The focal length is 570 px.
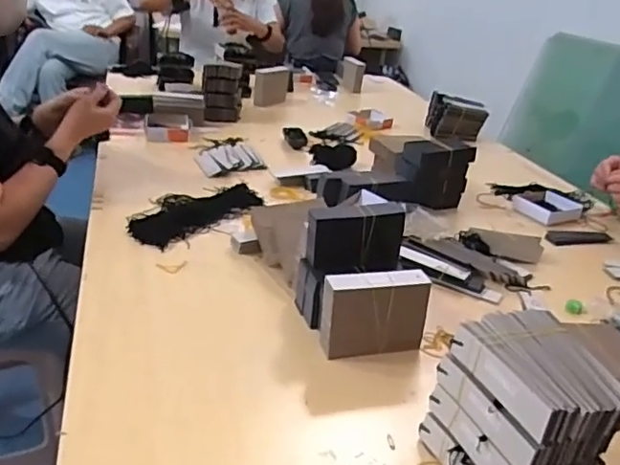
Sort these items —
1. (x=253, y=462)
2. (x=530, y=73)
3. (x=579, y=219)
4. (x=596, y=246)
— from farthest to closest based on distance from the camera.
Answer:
1. (x=530, y=73)
2. (x=579, y=219)
3. (x=596, y=246)
4. (x=253, y=462)

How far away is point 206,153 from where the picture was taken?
1274mm

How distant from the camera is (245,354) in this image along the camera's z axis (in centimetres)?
68.5

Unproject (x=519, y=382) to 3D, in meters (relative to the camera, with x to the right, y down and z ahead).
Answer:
(0.169, 0.121, 0.463)

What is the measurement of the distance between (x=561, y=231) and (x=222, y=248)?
2.171 ft

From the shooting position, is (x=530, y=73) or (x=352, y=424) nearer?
(x=352, y=424)

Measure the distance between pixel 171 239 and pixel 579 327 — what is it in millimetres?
612

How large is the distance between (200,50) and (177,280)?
1697 mm

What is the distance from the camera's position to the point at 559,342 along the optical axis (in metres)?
0.52

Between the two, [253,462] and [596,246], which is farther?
[596,246]

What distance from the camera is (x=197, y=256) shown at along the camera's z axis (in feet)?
2.90

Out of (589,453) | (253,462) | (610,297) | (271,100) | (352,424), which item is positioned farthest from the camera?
(271,100)

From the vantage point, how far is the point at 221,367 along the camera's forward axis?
2.176 feet

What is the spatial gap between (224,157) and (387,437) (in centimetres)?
80.7

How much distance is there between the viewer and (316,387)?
64.7 centimetres

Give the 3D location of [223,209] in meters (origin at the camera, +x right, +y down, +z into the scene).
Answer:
(-0.157, -0.042, 1.036)

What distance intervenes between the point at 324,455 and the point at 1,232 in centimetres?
66.7

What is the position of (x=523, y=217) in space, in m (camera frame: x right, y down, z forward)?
(0.429, -0.030, 1.149)

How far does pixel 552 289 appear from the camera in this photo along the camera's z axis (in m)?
0.90

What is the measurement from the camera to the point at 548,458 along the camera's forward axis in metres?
0.47

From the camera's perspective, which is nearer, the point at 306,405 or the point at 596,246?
the point at 306,405

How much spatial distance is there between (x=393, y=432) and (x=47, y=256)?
791mm

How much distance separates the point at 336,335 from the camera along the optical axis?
681 mm
